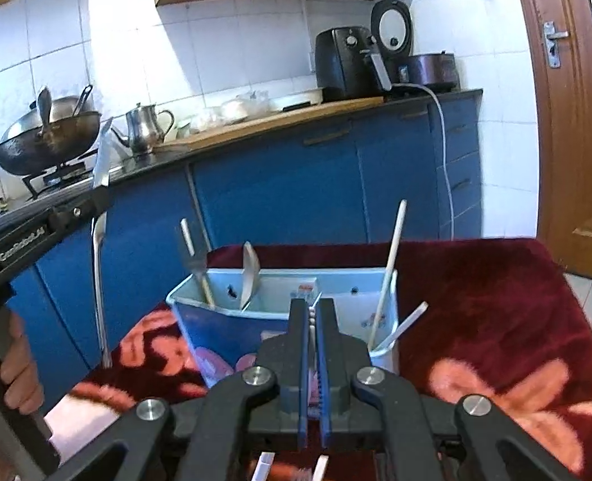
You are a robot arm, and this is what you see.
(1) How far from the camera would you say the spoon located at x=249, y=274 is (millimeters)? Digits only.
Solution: 297
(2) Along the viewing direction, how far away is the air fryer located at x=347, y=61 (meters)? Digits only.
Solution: 1.071
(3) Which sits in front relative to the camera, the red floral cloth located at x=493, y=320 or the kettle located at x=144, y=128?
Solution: red floral cloth
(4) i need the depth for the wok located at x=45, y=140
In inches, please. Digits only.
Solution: 22.9
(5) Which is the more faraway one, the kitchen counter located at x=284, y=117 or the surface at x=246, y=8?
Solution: surface at x=246, y=8
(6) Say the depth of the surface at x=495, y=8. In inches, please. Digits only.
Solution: 38.4
